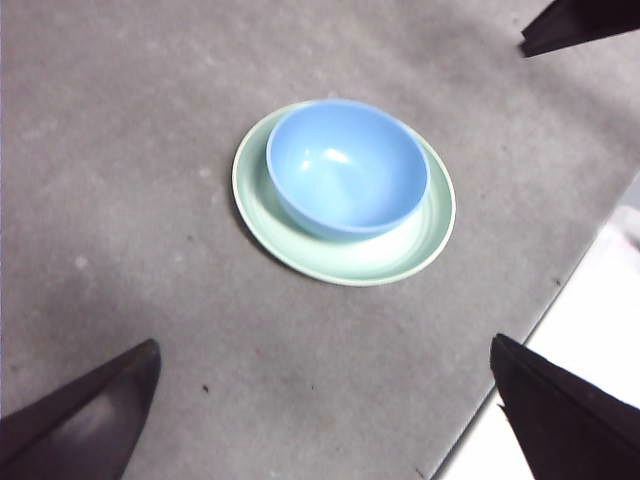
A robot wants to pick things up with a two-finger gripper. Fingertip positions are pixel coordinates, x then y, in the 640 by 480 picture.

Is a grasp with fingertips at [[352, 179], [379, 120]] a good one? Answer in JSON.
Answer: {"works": true}

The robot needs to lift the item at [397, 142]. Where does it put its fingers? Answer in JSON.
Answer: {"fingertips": [[250, 189], [340, 193]]}

